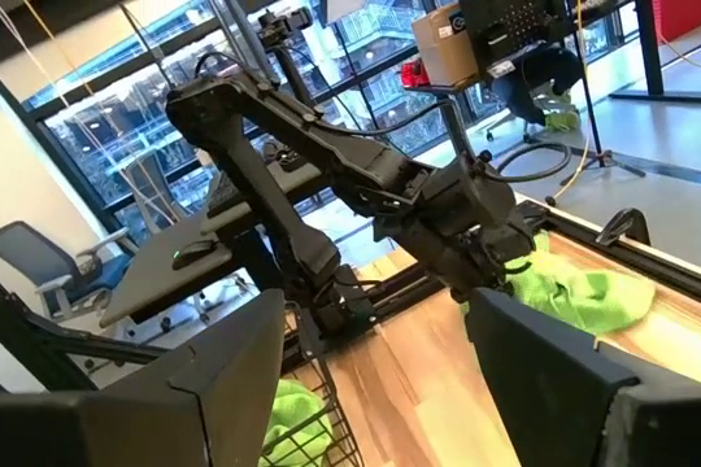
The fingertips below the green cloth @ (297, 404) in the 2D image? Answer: no
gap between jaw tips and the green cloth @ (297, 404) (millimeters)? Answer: approx. 409 mm
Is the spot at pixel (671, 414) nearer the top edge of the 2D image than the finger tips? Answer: no
